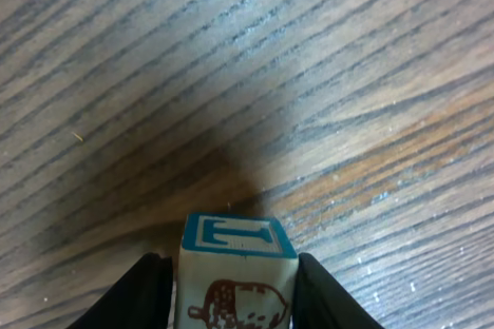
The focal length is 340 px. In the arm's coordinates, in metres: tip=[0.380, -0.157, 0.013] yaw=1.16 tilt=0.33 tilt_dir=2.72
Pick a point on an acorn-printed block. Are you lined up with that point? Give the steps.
Acorn-printed block: pixel (238, 257)
Going straight down, the gripper lands at: (216, 272)
Error right in the picture ~ 0.005 m
Error up in the picture ~ 0.012 m
Picture right, in the arm's axes = (cos(yaw), sin(yaw)) = (cos(1.16), sin(1.16)) = (0.399, 0.917)
Picture up, in the arm's axes = (-sin(yaw), cos(yaw)) = (-0.917, 0.399)
Move = error right * picture right + error up * picture up = 0.005 * (0.399, 0.917) + 0.012 * (-0.917, 0.399) = (-0.009, 0.009) m
Target = tip + move = (0.380, -0.157) + (-0.009, 0.009) = (0.371, -0.148) m
Distance to move = sqrt((-0.009)**2 + 0.009**2) = 0.013 m
Lined up (within 0.02 m)? 0.013 < 0.02, so yes
